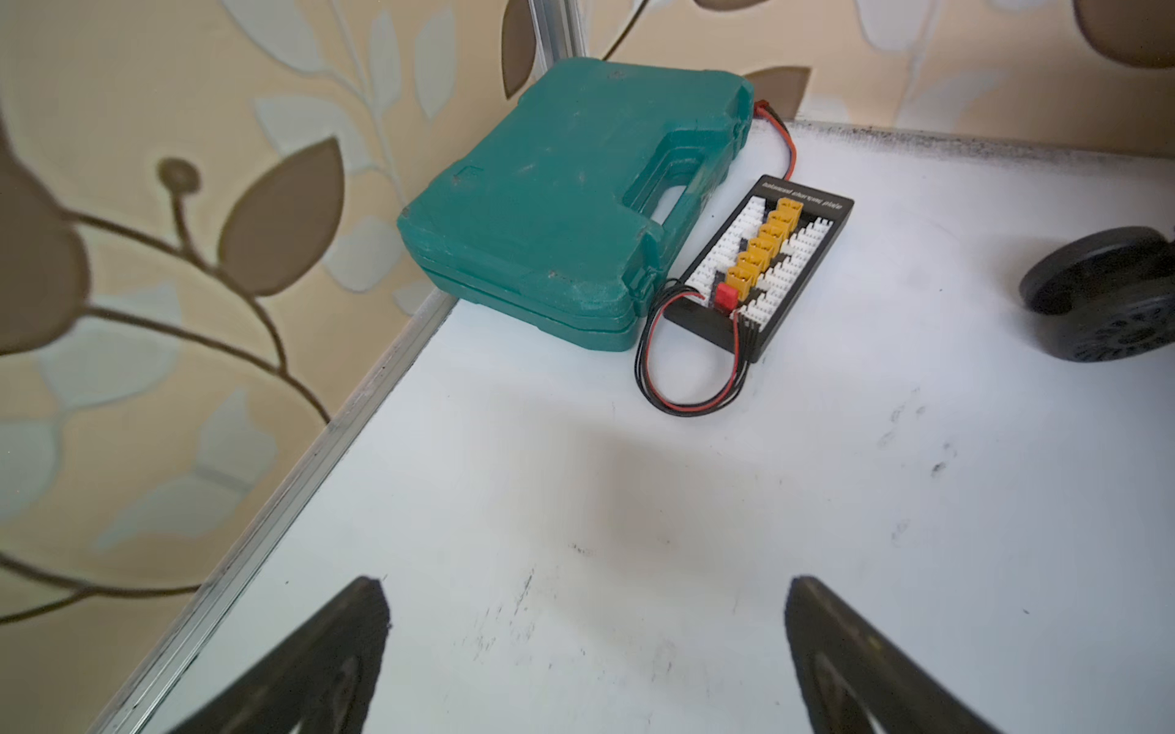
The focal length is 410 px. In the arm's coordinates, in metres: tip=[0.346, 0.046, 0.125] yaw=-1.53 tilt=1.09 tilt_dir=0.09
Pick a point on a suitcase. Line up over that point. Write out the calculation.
Suitcase: pixel (532, 233)
Spot straight below the gripper: (613, 635)
Gap right in the image: about -0.038 m
Gap up in the image: about 0.201 m
Image right, in the arm's axes = (cos(yaw), sin(yaw)) = (cos(-1.53), sin(-1.53)) = (0.041, -0.999)
Image up, in the arm's axes = (-sin(yaw), cos(yaw)) = (0.999, 0.041)
Move = gap right * image right + gap up * image up = -0.038 * (0.041, -0.999) + 0.201 * (0.999, 0.041) = (0.199, 0.046) m
Target = tip + move = (0.346, 0.046) + (0.199, 0.046) = (0.545, 0.092) m
Distance to move = sqrt(0.199^2 + 0.046^2) = 0.204 m
Lined up before the move (within 0.02 m)? 0.204 >= 0.02, so no
